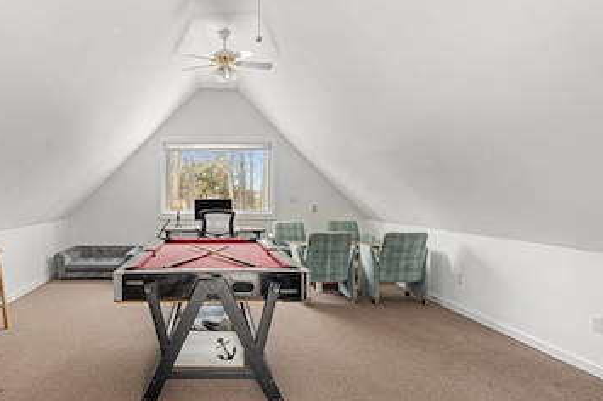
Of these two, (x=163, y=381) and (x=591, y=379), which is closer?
(x=163, y=381)

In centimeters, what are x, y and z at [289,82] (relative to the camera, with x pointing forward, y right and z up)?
(497, -19, 128)

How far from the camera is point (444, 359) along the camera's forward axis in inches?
140

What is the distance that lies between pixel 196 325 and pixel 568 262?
2866mm

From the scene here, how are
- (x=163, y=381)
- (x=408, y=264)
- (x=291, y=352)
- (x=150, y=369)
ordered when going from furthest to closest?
(x=408, y=264)
(x=291, y=352)
(x=150, y=369)
(x=163, y=381)

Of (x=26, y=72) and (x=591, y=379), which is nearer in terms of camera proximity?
(x=26, y=72)

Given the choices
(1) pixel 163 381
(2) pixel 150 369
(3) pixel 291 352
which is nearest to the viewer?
(1) pixel 163 381

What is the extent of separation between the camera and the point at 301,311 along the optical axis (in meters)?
4.72

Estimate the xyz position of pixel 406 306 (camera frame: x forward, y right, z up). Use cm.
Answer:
(523, 110, -120)

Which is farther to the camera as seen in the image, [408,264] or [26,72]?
[408,264]

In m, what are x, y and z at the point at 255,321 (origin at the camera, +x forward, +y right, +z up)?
(4.25, -0.48, -1.19)

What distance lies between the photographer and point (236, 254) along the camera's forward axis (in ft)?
10.6

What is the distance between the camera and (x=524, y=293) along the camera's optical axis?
4185 mm

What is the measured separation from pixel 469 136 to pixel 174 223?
4.96 meters

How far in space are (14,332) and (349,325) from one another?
3107mm

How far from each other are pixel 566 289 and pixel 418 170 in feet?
4.74

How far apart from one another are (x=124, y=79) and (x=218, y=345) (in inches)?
103

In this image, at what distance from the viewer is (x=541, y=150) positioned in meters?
3.02

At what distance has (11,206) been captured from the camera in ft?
12.9

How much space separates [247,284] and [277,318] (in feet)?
6.56

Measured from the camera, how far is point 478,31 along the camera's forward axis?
2588 millimetres

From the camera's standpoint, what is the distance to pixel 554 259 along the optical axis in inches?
152

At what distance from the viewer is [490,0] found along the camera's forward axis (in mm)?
2391
